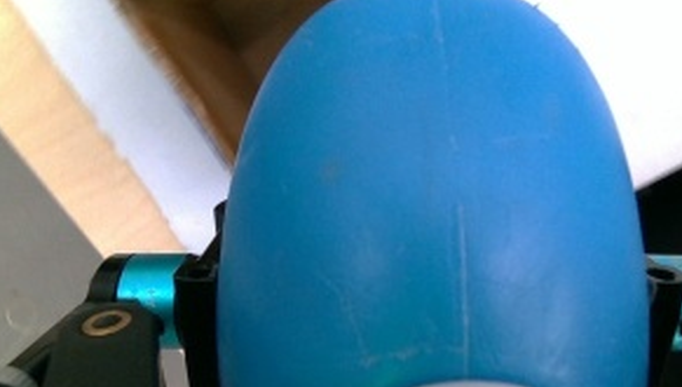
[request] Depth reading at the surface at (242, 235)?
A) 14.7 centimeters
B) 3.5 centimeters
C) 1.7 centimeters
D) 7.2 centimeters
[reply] D
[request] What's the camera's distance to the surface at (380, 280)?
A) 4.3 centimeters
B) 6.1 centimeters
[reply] B
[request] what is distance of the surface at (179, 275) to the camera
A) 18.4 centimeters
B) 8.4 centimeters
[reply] B
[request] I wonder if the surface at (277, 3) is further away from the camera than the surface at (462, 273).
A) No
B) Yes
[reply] B
